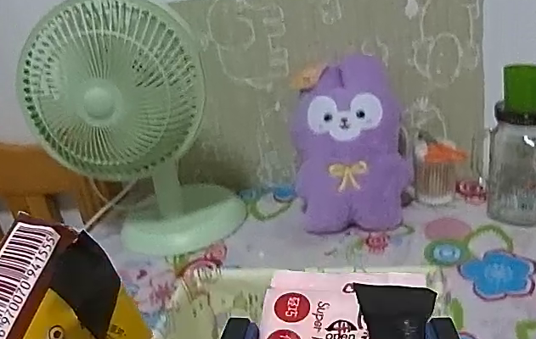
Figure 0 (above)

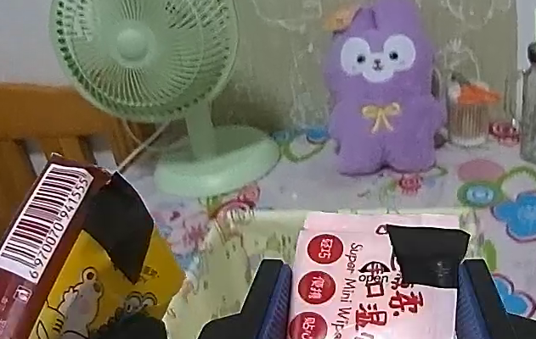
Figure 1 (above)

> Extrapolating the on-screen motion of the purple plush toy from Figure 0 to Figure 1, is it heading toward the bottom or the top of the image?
the top
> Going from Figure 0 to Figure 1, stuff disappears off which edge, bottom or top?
top
